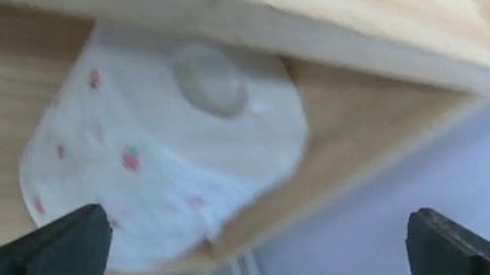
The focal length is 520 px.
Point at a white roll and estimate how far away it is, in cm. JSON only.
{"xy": [165, 129], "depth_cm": 20.8}
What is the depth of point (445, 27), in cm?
16.7
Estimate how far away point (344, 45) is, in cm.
13.7
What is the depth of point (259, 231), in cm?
30.0
